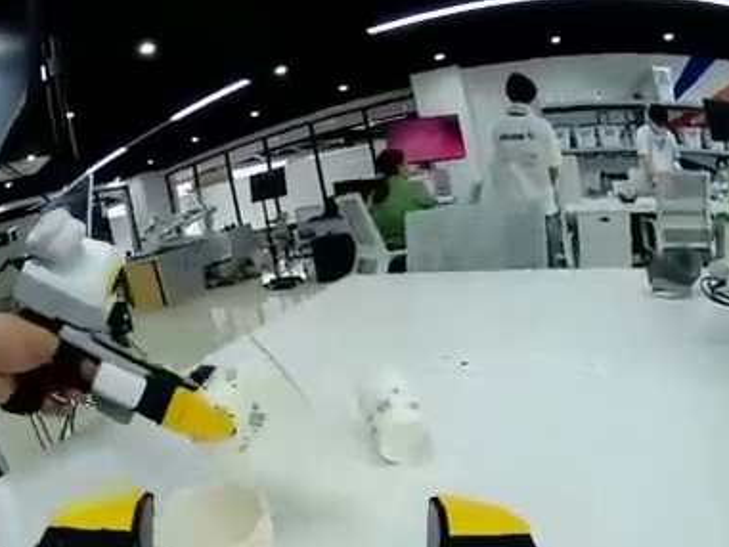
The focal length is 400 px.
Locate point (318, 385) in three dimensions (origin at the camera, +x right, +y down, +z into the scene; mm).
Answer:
(-67, 169, 591)

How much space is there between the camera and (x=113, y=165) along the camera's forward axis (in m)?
4.776

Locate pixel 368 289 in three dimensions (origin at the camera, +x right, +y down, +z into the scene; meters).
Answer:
(0.011, 0.046, 1.132)

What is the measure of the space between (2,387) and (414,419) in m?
0.360

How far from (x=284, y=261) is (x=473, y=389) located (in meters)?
4.847

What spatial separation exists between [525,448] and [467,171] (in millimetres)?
4695

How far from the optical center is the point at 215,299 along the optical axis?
4.679 meters

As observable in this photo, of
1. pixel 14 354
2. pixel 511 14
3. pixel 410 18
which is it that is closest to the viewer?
pixel 14 354

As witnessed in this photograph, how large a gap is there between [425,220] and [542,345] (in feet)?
2.341

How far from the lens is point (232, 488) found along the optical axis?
226 mm

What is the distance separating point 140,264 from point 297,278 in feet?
6.653

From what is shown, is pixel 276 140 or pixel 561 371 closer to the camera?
pixel 561 371

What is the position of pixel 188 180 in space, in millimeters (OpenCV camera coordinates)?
(-2451, -1367, 5260)

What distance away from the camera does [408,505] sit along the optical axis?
0.324 metres

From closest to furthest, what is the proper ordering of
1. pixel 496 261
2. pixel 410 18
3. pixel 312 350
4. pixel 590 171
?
pixel 312 350 → pixel 496 261 → pixel 410 18 → pixel 590 171

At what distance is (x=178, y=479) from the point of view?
1.251 ft

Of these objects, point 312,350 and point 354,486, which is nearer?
point 354,486

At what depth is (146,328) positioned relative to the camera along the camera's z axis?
152.84 inches

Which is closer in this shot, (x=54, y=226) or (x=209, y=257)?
(x=54, y=226)

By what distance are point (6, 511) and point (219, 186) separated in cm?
555.5

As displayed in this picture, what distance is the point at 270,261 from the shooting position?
518.8cm

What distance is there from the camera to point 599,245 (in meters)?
2.351

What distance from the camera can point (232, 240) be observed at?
16.784 feet
